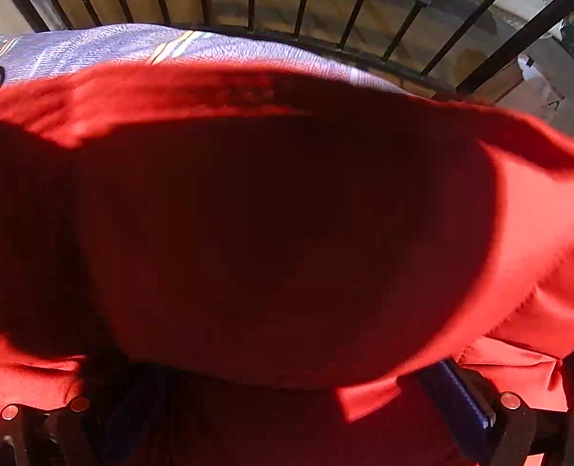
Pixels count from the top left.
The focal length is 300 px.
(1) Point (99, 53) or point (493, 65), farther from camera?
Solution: Point (493, 65)
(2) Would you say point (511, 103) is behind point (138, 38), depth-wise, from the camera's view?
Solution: Yes
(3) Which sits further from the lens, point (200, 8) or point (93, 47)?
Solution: Point (200, 8)
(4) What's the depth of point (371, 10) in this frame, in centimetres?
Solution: About 86.3 cm
